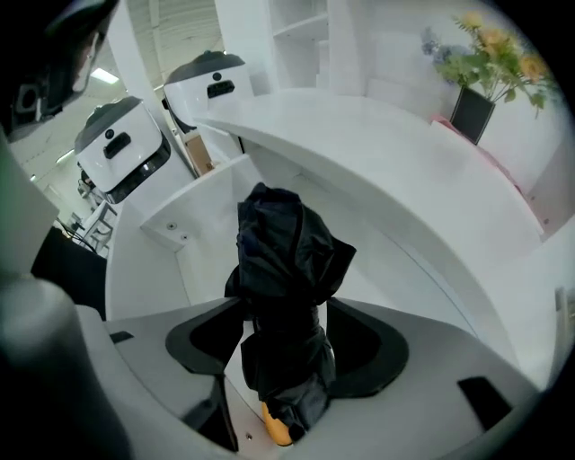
Relative to the camera, the folded black umbrella at (286,297) sits at a depth of 3.4 in.
Point (201,313) lies at roughly 2.7 in from the camera.
The estimated distance from point (282,278) to the folded black umbrella at (286,297) is 0.5 in.
Point (413,231) lies at a distance from point (201,313) of about 5.4 in.
The distance from the camera to point (282,278) comes out to 3.5 in.
By my estimate, point (390,314) is 2.4 in from the camera.
